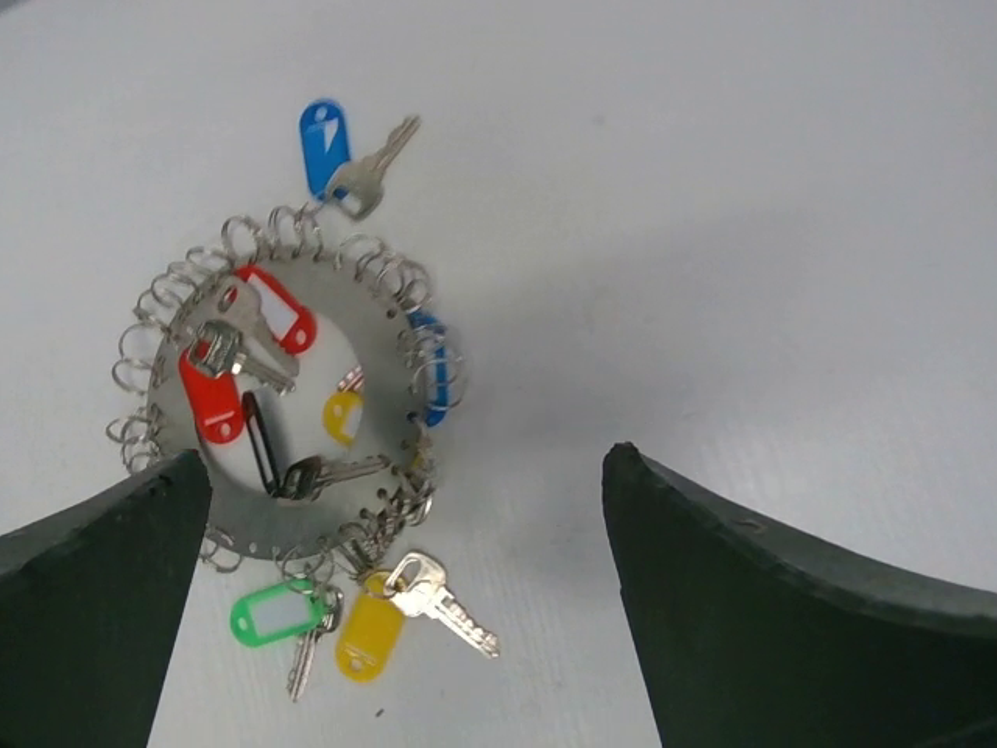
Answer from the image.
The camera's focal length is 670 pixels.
Question: Using screen coordinates where y increases downward, is the dy needed to move a cursor from the yellow tag at column 341, row 413 to the green tag at column 278, row 614 negative or positive?
Answer: positive

Question: Suppose the planner flips the frame vertically. Which side, left or right, holds the blue key at column 323, row 128?
Answer: left

